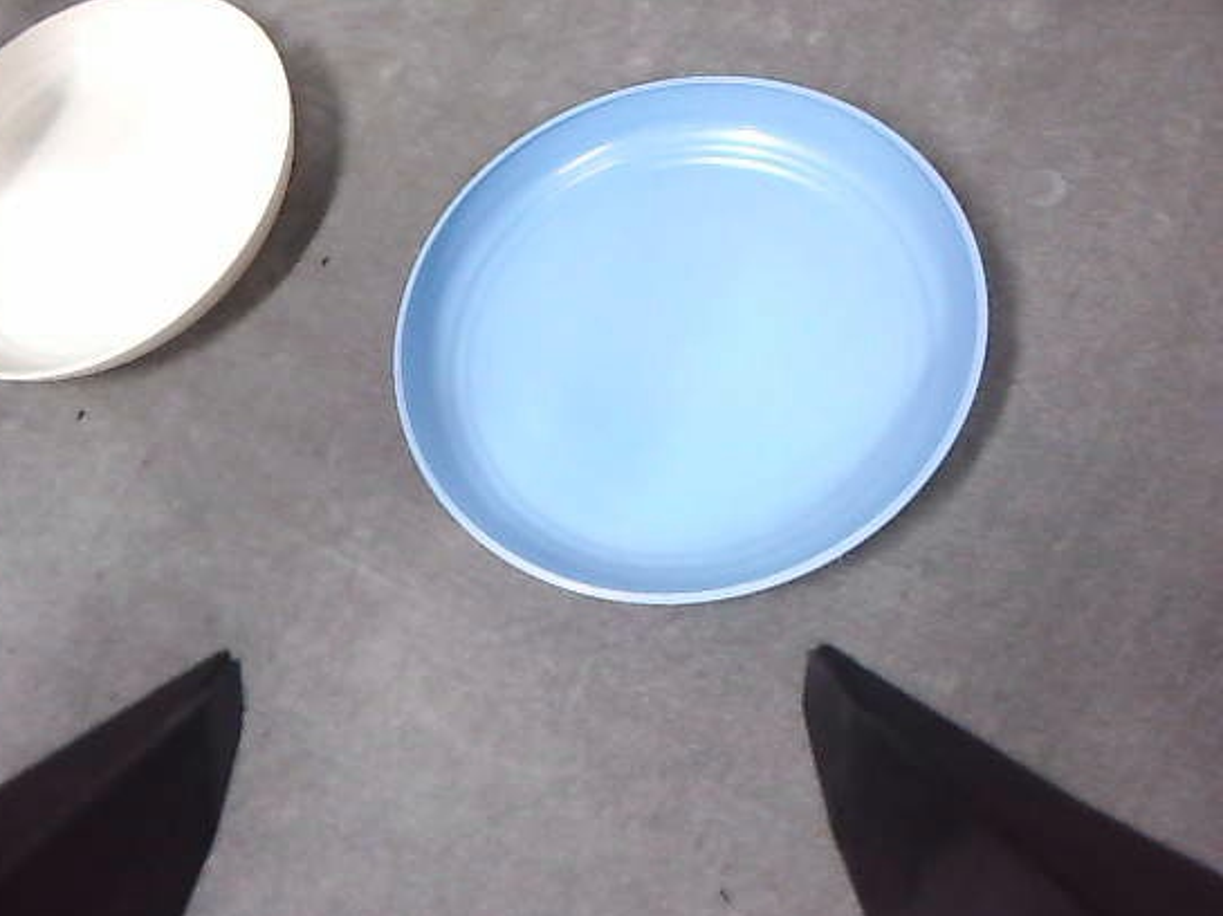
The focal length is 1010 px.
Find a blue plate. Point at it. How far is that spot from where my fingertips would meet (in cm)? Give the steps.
Where the fingertips would meet: at (530, 682), depth ≈ 12.3 cm
Blue plate: at (692, 335), depth ≈ 36.3 cm
Ahead = object depth − fingertip depth = 36.3 − 12.3 = 24.0 cm
Right of the fingertips ≈ 6.0 cm
Down from the fingertips ≈ -6.7 cm
Distance = √(ahead² + right² + down²) = √(24.0² + 6.0² + (-6.7)²) = 25.6 cm
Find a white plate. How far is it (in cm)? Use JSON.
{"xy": [59, 245], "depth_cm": 45.5}
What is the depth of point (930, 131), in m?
0.376
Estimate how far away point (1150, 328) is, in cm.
32.7
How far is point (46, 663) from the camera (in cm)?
38.9
